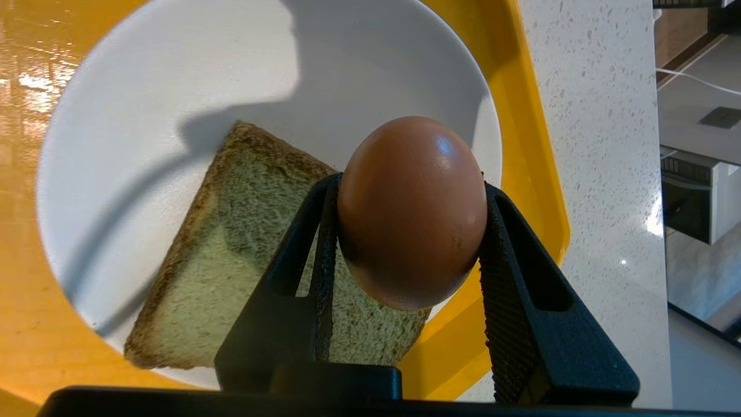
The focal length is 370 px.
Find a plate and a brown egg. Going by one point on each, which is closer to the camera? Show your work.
Plate: pixel (317, 68), depth ~ 14.2 cm
Brown egg: pixel (413, 193), depth ~ 9.0 cm
Depths: 9.0 < 14.2
Closer to the camera: brown egg
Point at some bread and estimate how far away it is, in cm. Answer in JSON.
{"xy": [263, 174], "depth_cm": 14.4}
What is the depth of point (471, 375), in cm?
26.0
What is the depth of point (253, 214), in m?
0.147
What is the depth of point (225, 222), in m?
0.144
